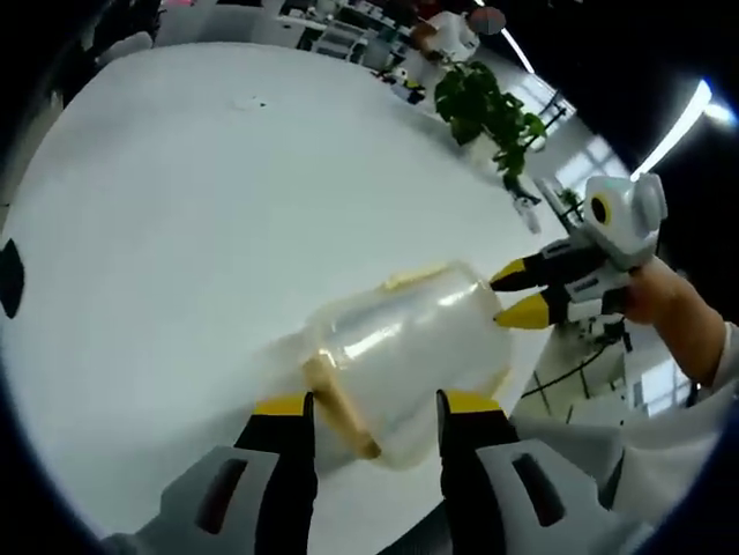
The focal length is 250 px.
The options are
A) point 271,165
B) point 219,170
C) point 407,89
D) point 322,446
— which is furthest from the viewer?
point 407,89

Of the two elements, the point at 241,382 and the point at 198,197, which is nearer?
the point at 241,382

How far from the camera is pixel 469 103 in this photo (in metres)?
0.491

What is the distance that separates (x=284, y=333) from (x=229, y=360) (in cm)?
5.0

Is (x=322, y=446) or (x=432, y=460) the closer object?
(x=322, y=446)

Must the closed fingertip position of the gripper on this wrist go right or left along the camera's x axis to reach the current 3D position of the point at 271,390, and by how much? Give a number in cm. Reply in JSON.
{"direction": "left", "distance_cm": 7.3}

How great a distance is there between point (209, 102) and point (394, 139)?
0.370 metres

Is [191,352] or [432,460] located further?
[432,460]

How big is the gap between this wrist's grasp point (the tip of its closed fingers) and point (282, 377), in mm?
81

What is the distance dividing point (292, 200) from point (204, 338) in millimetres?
166

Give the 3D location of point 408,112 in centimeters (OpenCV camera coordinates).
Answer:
(10.0, -51.2, 62.6)

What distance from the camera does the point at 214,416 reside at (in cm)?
12.2

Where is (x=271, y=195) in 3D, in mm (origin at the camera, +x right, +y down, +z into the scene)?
(-110, -88, 232)

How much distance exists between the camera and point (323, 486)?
0.438ft

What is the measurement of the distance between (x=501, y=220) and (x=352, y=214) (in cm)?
44.8

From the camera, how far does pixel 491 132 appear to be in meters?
0.533

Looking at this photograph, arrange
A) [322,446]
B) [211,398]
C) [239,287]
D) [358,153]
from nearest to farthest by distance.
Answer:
[211,398] < [322,446] < [239,287] < [358,153]

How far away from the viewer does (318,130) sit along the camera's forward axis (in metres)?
0.334

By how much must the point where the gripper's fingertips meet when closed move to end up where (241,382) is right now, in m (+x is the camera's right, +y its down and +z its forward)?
(-0.093, 0.023, 0.021)

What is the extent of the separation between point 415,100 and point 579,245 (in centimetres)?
81.5

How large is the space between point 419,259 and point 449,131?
726 millimetres

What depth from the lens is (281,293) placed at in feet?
0.636

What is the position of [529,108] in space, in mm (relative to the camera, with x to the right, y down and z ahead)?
(3089, -3432, 3280)

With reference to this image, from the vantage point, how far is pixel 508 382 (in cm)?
29.0

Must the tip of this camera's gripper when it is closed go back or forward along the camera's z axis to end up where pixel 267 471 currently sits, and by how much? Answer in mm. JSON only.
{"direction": "back", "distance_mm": 78}

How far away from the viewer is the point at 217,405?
12.7 centimetres

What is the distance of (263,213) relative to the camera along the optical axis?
218mm
